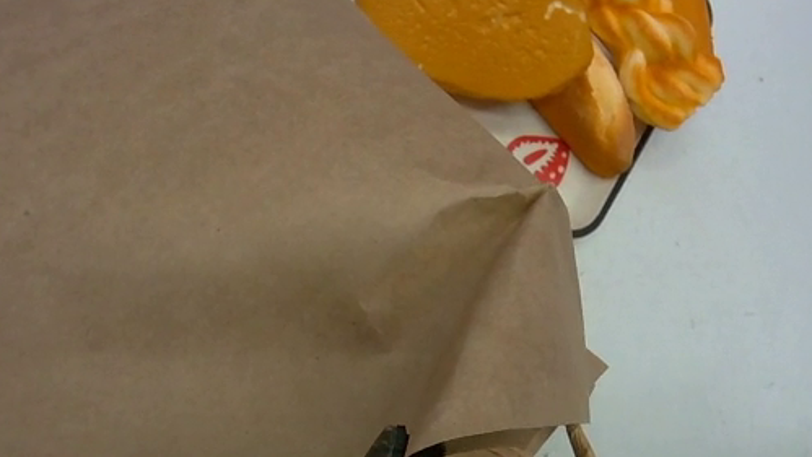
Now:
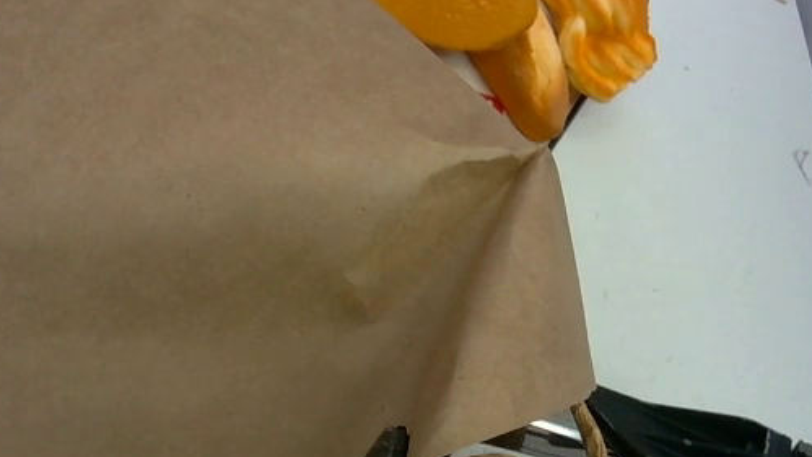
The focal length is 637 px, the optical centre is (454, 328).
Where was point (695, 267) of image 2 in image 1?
[790, 285]
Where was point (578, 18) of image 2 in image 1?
[637, 51]
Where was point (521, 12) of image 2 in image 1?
[576, 55]
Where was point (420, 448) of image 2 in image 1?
on the gripper
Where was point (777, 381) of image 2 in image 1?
out of view
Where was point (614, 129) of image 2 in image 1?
[687, 153]
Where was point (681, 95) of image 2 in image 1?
[757, 108]
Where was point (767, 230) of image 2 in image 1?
out of view
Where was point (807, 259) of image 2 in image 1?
out of view
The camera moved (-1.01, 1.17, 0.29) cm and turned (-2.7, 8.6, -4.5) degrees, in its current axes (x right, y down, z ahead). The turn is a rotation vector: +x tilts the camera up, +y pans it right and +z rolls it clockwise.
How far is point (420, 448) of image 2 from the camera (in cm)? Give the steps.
In image 1: it moves with the camera, so can't triangulate
Depth by eye ≈ 12.0 cm
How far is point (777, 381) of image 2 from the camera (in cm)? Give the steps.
In image 1: out of view, so can't triangulate
Depth by eye ≈ 60.1 cm
